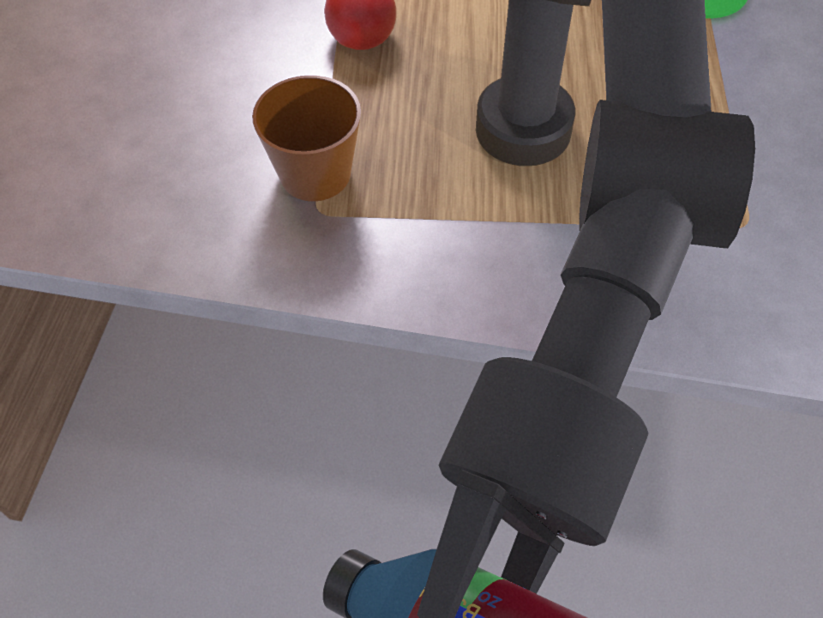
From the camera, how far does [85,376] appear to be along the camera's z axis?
1540mm

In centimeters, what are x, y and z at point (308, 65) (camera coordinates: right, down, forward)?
(-10.1, -23.8, 88.5)

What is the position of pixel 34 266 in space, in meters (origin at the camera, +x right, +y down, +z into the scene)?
(-0.316, -0.036, 0.759)

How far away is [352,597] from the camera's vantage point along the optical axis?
40.8cm

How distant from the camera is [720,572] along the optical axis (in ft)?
4.439

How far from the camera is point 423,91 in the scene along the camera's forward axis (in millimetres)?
864

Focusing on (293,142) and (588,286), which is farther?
(293,142)

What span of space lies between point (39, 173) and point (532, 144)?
441mm

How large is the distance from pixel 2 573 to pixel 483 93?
1053 mm

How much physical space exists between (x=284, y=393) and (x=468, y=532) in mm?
1179

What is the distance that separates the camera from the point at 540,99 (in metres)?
0.765

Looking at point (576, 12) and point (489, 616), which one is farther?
point (576, 12)

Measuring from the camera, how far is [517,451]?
0.379 m

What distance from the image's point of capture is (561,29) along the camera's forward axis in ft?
2.324

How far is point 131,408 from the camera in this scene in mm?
1506

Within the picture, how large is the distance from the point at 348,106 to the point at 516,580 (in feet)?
1.526

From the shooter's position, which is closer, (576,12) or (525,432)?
(525,432)
